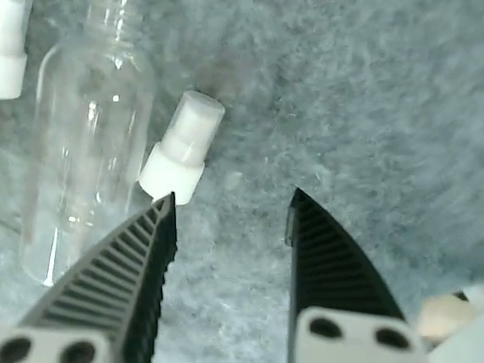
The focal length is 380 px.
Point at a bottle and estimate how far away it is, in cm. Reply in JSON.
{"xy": [95, 92], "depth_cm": 15.4}
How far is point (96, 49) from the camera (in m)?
0.148
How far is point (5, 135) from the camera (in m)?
0.173
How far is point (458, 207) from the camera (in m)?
0.153
